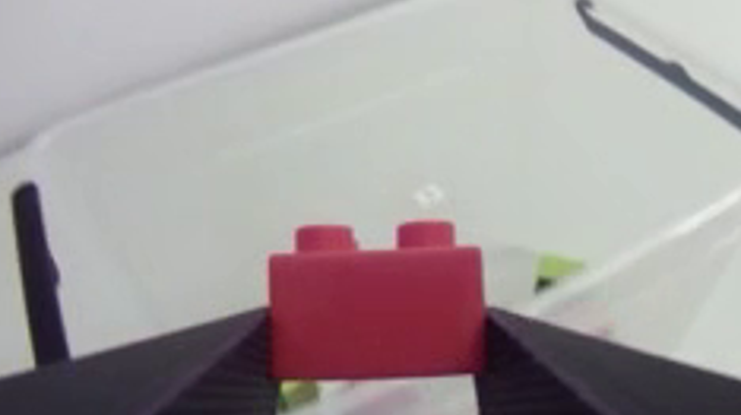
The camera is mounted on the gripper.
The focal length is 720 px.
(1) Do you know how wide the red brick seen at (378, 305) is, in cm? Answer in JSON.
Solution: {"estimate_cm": 1.9}
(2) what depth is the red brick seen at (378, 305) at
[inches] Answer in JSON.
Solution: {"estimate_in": 4.1}
